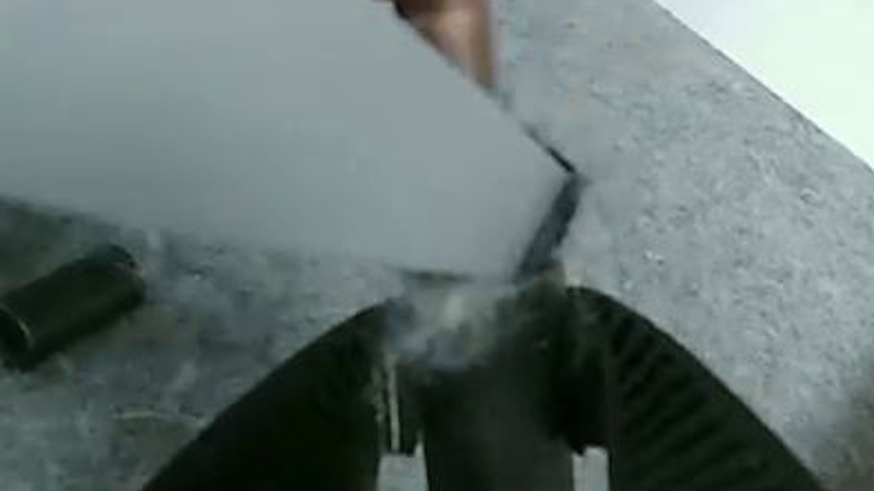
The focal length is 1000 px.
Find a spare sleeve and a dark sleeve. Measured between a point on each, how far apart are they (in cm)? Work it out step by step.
Spare sleeve: pixel (63, 303), depth ≈ 24.6 cm
Dark sleeve: pixel (492, 461), depth ≈ 11.2 cm
Difference across the image ≈ 11.4 cm
Depth difference = 24.6 - 11.2 = 13.4 cm
Distance = √(difference across the image² + depth difference²) = √(11.4² + 13.4²) = 17.6 cm
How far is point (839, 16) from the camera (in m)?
0.493
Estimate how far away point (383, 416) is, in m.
0.104
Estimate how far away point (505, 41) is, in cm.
47.9
